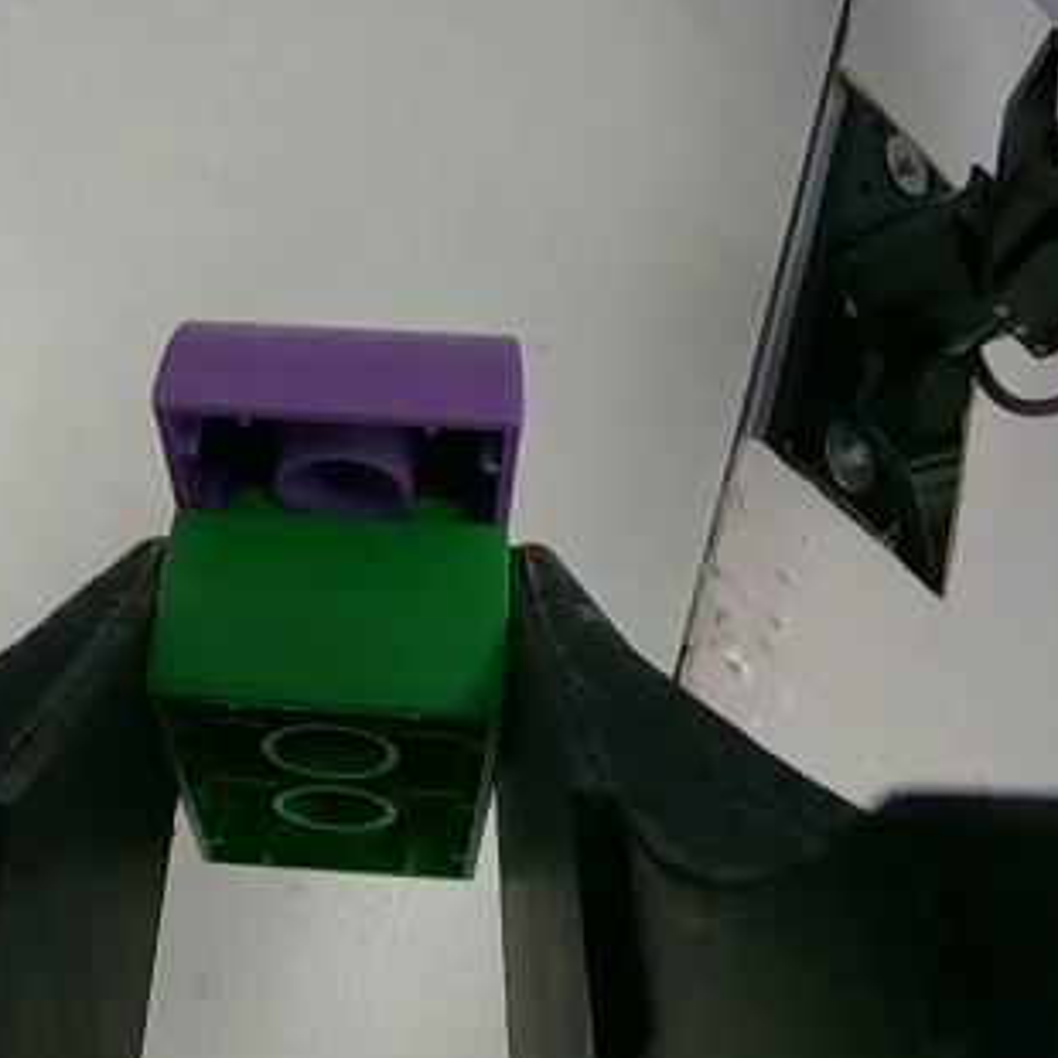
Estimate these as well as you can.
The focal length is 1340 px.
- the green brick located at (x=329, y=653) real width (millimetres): 30
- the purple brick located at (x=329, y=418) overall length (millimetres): 30
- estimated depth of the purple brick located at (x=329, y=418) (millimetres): 111
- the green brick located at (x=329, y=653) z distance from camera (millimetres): 116
